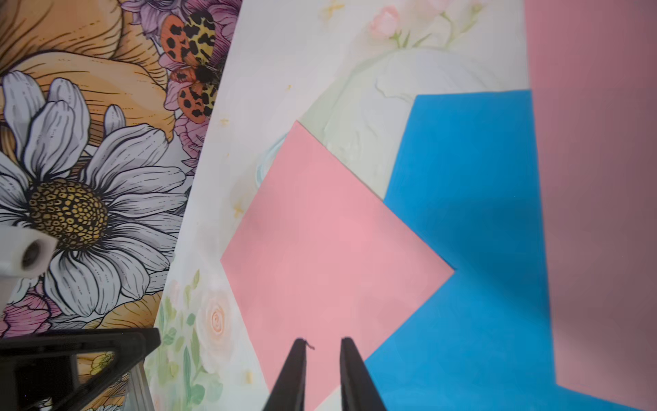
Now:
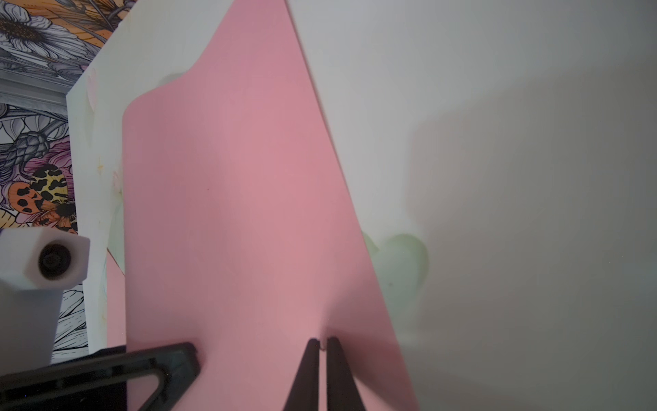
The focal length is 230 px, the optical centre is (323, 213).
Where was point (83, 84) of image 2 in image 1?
out of view
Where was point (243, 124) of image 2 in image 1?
out of view
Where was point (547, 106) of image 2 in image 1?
out of view
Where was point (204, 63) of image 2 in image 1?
out of view
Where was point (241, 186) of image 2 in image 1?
out of view
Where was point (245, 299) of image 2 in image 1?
out of view
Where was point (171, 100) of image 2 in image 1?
out of view
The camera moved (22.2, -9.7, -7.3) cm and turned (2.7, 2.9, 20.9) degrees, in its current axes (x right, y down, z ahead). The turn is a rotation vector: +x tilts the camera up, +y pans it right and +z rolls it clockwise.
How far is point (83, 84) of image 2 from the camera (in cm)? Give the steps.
Match in image 1: out of view, so can't triangulate
Depth ≈ 31.9 cm
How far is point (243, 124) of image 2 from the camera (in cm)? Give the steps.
Match in image 1: out of view, so can't triangulate
Depth ≈ 12.2 cm
